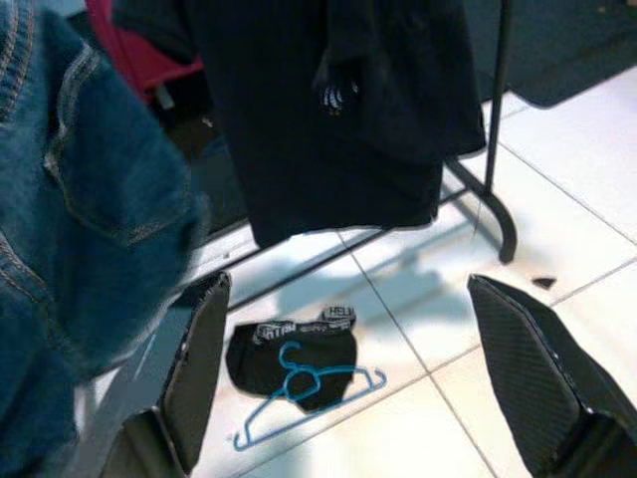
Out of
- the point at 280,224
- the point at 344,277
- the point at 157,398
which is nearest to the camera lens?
the point at 157,398

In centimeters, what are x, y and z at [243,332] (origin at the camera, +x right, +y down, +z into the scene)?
(-17.6, 23.2, 95.7)

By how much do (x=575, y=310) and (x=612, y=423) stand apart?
0.897 metres

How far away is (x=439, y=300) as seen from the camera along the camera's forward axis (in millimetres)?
895

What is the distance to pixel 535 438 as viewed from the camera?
0.261ft

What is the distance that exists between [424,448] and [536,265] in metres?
0.463

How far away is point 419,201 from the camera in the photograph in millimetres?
675

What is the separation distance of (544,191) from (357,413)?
2.349ft

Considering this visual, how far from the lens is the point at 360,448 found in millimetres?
758

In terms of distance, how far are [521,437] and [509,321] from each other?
0.024 metres

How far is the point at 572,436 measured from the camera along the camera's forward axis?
2.74 inches

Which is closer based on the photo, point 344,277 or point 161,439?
point 161,439

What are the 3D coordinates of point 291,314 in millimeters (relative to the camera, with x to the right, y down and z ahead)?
(-63, 192, 968)

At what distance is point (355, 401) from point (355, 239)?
0.402m

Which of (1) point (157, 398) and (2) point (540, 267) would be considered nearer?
(1) point (157, 398)

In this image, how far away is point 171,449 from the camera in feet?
0.228

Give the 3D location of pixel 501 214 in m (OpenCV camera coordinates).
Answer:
(0.386, -0.041, 0.849)

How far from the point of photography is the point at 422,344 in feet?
2.787

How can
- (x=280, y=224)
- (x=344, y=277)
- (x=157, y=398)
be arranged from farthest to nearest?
(x=344, y=277) → (x=280, y=224) → (x=157, y=398)

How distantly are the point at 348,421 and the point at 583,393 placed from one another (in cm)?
80.2

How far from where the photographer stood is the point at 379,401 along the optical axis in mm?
803

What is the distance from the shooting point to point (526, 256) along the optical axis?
91.5cm

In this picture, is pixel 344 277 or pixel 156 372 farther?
pixel 344 277
